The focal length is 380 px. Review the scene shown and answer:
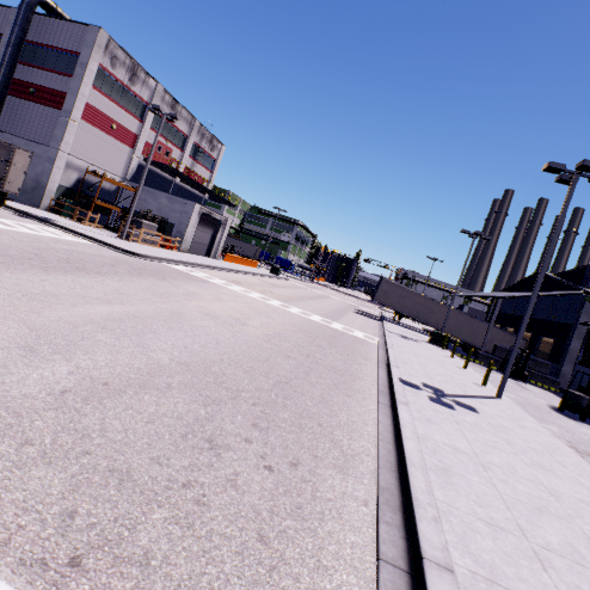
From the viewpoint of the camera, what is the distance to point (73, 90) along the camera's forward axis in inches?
1129

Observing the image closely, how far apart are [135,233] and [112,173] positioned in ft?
32.5

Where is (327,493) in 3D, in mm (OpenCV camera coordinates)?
(436, 2624, 5287)

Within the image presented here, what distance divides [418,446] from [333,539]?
3460mm

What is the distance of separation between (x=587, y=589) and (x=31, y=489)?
616cm

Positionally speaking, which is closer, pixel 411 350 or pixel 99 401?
pixel 99 401

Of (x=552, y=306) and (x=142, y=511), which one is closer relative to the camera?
(x=142, y=511)

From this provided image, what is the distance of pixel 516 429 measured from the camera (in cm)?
1163

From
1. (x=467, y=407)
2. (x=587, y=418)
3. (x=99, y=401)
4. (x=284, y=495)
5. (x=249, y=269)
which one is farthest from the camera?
(x=249, y=269)

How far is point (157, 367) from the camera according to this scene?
7488 mm

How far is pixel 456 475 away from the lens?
21.9ft

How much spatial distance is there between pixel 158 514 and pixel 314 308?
84.9ft

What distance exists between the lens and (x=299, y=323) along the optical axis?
1949 centimetres

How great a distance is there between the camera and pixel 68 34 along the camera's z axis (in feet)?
95.2

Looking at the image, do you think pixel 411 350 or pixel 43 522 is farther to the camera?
pixel 411 350

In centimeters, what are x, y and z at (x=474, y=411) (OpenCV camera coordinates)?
(554, 355, 1207)

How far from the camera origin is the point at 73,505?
11.9 ft

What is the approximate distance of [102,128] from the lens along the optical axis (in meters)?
32.2

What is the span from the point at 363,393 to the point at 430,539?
243 inches

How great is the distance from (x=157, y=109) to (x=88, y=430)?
27156 mm

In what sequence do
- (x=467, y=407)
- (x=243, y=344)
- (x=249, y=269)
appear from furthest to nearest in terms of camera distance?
(x=249, y=269)
(x=467, y=407)
(x=243, y=344)

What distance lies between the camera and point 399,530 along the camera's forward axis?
491cm

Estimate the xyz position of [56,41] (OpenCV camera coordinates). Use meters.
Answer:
(-19.12, -20.40, 29.27)
